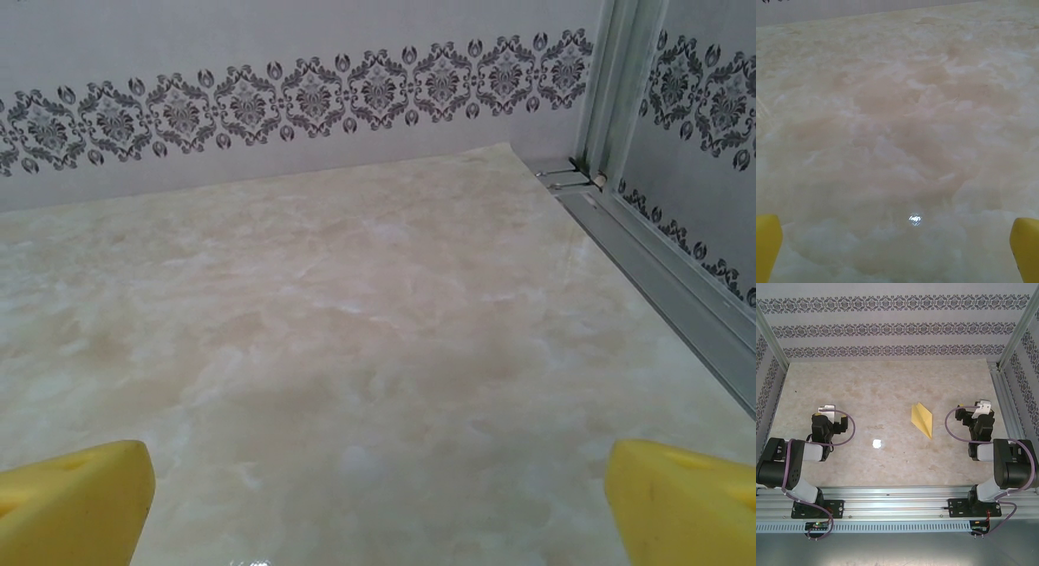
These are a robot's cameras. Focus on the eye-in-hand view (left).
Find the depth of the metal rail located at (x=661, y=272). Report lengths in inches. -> 12.5 inches
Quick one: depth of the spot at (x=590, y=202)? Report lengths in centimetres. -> 39.3 centimetres
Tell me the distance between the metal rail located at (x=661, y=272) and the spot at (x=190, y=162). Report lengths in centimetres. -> 40.4 centimetres
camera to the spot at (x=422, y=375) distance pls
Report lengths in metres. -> 0.256 metres
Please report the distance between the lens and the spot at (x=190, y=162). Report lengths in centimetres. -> 43.4 centimetres
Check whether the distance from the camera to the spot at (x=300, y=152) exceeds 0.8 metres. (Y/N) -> N
